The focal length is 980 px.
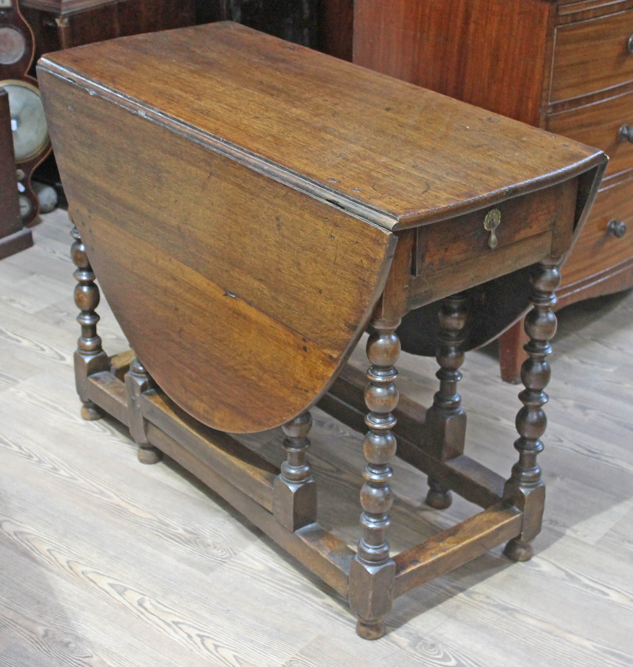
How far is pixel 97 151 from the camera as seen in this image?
1.90 m

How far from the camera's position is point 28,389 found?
2422 millimetres

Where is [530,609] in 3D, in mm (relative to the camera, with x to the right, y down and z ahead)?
(389, 501, 1788)

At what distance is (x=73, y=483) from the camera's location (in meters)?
2.10

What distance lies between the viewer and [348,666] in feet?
5.42

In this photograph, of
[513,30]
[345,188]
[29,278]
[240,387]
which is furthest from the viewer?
[29,278]

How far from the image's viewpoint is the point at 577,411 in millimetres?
2379

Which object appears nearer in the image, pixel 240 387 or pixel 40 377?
pixel 240 387

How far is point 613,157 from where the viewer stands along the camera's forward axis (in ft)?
7.86

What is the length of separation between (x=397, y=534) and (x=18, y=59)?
6.72 feet

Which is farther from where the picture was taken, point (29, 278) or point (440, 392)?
point (29, 278)

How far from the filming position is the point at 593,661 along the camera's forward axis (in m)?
1.67

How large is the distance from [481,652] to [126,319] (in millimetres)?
951

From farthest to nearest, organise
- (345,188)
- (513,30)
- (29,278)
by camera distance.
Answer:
(29,278) → (513,30) → (345,188)

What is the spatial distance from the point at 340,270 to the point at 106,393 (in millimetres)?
946

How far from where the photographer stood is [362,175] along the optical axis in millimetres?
1486

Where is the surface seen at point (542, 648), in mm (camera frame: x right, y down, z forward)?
(391, 546, 1701)

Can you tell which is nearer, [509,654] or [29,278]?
[509,654]

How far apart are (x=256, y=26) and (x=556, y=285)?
1856 mm

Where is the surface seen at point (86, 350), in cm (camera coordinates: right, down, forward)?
(-53, 4, 227)

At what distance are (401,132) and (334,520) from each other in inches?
32.1

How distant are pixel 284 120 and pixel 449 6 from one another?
2.51ft

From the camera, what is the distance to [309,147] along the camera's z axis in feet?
5.18
